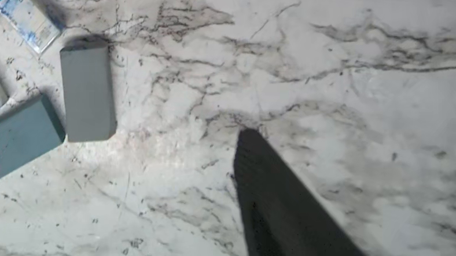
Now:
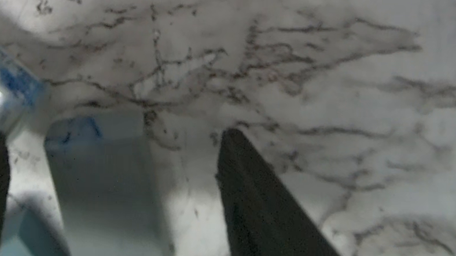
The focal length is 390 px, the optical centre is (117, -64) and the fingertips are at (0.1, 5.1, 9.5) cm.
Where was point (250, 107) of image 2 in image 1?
[158, 46]
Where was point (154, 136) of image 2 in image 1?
[112, 58]
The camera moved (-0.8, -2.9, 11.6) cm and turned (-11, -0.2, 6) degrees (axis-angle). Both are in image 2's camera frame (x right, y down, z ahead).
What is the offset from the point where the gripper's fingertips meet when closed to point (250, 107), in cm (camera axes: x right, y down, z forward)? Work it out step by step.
Match in image 1: (158, 46)
Lens distortion: small
Corrected for the turn = (158, 46) rotated by (11, 0.2, -6) degrees = (165, -36)
Disparity in y = -36 - 107 = -143 px
Pixels from centre = -36 - (-64) = 28 px
Depth = (focal length · move down - pixels from centre · move ahead) / disparity = (390 · (-2.9) - 28 · 11.6) / (-143) = (-1131 - 324.8) / (-143) = -1455.8 / (-143) = 10.2 cm
Right of the camera ≈ 3.5 cm
Down from the camera ≈ 4.2 cm
Offset = (right, down, depth) - fingertips = (3.5, 4.2, 10.2) - (0.1, 5.1, 9.5) = (3.4, -0.9, 0.7) cm
Between the fingers? maybe
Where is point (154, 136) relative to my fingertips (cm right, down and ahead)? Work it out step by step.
Match in image 1: (112, 58)
Lens distortion: small
Corrected for the turn = (112, 58) rotated by (11, 0.2, -6) degrees = (122, -21)
Disparity in y = -21 - 136 = -157 px
Pixels from centre = -21 - (-64) = 43 px
Depth = (focal length · move down - pixels from centre · move ahead) / disparity = (390 · (-2.9) - 43 · 11.6) / (-157) = (-1131 - 498.8) / (-157) = -1629.8 / (-157) = 10.4 cm
Right of the camera ≈ 1.0 cm
Down from the camera ≈ 5.0 cm
Offset = (right, down, depth) - fingertips = (1.0, 5.0, 10.4) - (0.1, 5.1, 9.5) = (0.9, -0.1, 0.9) cm
Between the fingers? maybe
